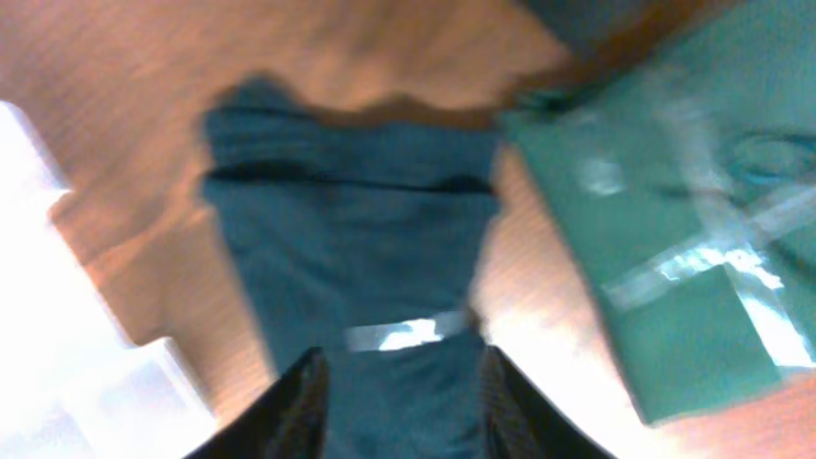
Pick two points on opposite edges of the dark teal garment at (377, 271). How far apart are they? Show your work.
True size ~ 13.3 cm
Edges: (237, 265), (472, 276)
Size in the image = sqrt((472 - 237)**2 + (276 - 265)**2) = 235 px
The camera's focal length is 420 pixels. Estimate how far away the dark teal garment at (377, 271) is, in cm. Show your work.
Distance = focal length * true size / size in the image = 420 * 13.3 / 235 = 23.8 cm
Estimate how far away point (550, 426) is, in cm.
6.0
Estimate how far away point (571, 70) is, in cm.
20.6
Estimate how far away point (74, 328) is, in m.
0.255
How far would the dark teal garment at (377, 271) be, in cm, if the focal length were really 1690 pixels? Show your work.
Distance = focal length * true size / size in the image = 1690 * 13.3 / 235 = 95.6 cm
